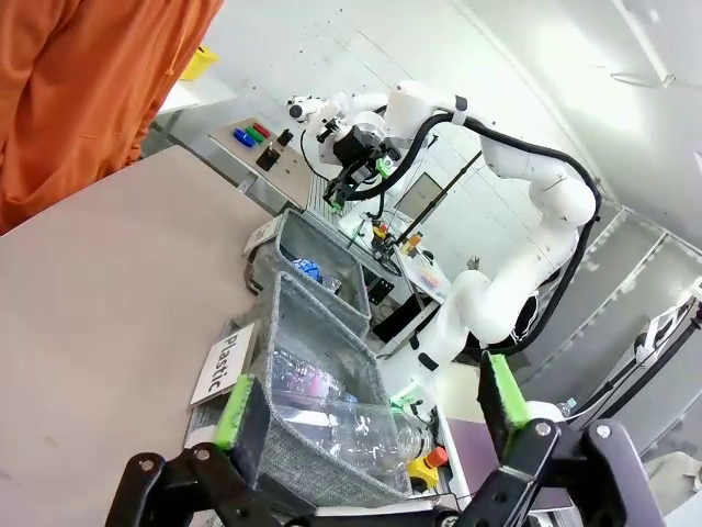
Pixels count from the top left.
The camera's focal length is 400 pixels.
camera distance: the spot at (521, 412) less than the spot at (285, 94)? Yes.
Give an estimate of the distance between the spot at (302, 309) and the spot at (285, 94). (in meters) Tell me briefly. Looks like 2.947 m.
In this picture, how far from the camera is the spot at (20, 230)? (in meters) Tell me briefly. Roughly 0.353 m from the viewpoint.
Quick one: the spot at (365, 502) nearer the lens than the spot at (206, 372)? Yes.
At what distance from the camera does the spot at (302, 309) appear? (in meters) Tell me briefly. That's 0.581 m.
